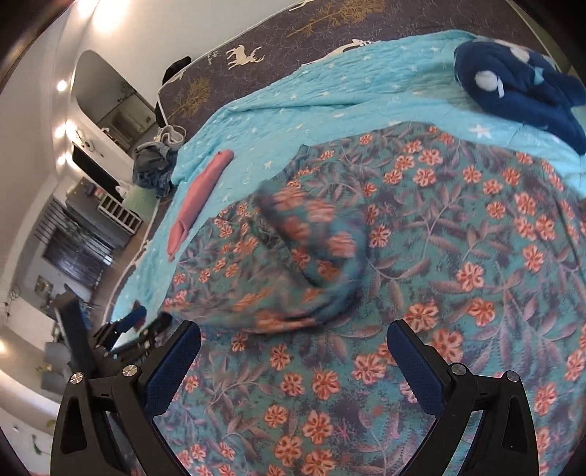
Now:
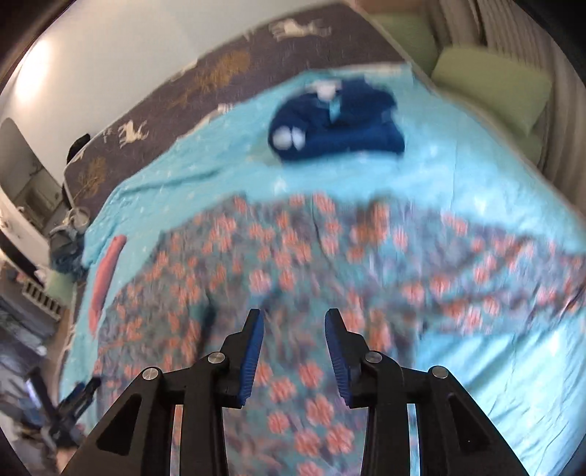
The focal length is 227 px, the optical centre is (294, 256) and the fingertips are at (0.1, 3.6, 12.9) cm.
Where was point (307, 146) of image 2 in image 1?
[505, 101]
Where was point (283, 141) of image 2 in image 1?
[488, 81]
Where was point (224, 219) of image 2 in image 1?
[420, 147]
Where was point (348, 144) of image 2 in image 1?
[547, 121]
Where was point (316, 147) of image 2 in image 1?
[516, 106]
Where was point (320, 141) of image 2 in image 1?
[518, 102]
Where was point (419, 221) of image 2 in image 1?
out of view
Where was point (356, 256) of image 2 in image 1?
out of view
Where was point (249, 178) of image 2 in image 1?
[434, 112]
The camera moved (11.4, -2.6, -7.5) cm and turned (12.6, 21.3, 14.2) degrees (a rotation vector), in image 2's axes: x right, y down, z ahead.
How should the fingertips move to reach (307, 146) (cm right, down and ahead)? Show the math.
Match in image 1: (505, 101)
Lens distortion: too large to triangulate
Depth by eye ≈ 29.4 cm
Right of the camera ≈ 1.8 cm
Down from the camera ≈ -15.6 cm
Offset = (right, down, depth) - fingertips = (1.8, -15.6, 29.4) - (0.1, 3.6, 12.9) = (1.7, -19.2, 16.5) cm
Would the fingertips close on that exact spot? no
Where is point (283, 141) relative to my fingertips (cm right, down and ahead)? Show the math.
Match in image 1: (488, 81)
Lens distortion: too large to triangulate
Depth by eye ≈ 28.8 cm
Right of the camera ≈ -1.6 cm
Down from the camera ≈ -16.1 cm
Offset = (right, down, depth) - fingertips = (-1.6, -16.1, 28.8) - (0.1, 3.6, 12.9) = (-1.7, -19.7, 15.9) cm
Would the fingertips close on that exact spot? no
